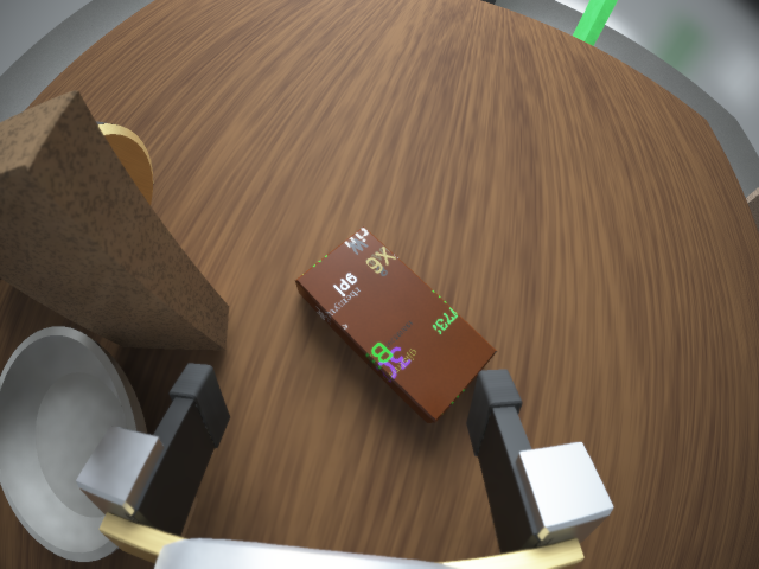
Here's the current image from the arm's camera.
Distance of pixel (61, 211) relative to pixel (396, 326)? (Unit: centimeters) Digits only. 11.5
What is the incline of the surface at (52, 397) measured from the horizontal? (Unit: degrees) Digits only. 0
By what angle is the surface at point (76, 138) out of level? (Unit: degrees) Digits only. 90
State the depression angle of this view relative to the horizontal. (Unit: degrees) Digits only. 66
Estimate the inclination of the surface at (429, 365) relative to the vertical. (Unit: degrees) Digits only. 90
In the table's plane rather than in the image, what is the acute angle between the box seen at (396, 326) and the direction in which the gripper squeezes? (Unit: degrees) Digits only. 45
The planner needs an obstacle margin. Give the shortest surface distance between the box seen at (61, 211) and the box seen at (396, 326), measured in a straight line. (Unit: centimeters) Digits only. 3.3
